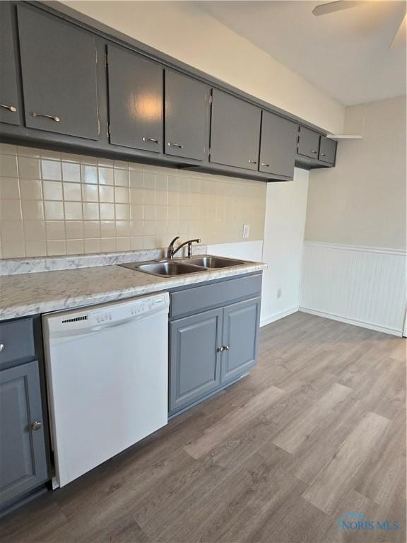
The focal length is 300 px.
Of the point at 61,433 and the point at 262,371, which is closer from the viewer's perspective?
the point at 61,433

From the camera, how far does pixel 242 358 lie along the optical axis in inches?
90.2

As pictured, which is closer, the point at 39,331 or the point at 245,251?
the point at 39,331

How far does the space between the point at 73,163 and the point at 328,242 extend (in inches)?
123

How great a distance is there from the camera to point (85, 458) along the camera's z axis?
1403 mm

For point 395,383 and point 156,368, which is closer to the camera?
point 156,368

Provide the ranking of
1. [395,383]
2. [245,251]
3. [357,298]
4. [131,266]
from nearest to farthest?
[131,266], [395,383], [245,251], [357,298]

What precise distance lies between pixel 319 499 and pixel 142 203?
2004 mm

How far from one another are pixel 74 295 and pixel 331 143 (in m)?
3.44

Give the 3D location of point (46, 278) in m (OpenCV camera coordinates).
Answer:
(-0.82, 0.04, 1.55)

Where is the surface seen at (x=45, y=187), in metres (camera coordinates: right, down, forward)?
(-0.89, -0.48, 1.67)

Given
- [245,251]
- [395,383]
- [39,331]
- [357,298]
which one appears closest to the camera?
[39,331]

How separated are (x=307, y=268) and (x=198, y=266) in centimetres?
243

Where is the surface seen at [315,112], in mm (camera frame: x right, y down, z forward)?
(1130, -1601, 2994)

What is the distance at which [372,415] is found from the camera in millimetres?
2045

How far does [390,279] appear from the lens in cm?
335

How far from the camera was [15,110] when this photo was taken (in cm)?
130

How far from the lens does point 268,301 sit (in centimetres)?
360

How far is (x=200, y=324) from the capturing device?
74.0 inches

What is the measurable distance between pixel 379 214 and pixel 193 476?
3234 millimetres

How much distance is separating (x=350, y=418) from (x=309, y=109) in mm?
2720

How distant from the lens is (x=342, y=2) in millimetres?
1451

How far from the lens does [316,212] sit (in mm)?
3852
